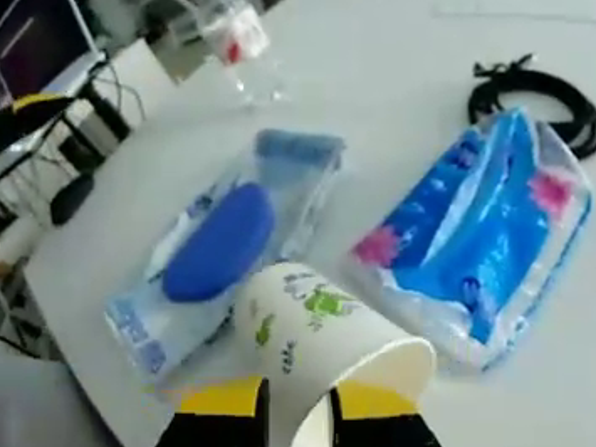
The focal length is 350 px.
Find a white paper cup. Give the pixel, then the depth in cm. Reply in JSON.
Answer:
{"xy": [319, 333], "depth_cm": 11.8}

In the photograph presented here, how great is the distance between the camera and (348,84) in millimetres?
349

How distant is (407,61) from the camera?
1.106 ft

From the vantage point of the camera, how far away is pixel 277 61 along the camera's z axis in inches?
18.72

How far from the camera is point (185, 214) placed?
30.5 centimetres

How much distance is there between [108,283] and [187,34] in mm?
2648

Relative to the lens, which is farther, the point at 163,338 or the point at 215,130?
the point at 215,130

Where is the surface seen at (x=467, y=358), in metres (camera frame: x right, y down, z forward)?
(0.075, 0.060, 0.137)

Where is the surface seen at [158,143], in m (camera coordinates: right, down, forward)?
(-0.195, -0.112, 0.465)

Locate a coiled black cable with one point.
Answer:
(538, 98)

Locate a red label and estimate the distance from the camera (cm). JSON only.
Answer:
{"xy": [239, 39], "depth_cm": 33.0}

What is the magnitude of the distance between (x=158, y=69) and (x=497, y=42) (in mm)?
1937

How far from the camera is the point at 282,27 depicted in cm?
58.5

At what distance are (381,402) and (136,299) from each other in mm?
227

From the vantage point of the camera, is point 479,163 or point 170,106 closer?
point 479,163

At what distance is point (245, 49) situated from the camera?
1.107 feet

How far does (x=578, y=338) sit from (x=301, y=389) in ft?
0.437

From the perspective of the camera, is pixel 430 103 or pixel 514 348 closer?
pixel 514 348

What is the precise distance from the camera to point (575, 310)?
0.436ft

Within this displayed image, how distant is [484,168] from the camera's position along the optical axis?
162 millimetres
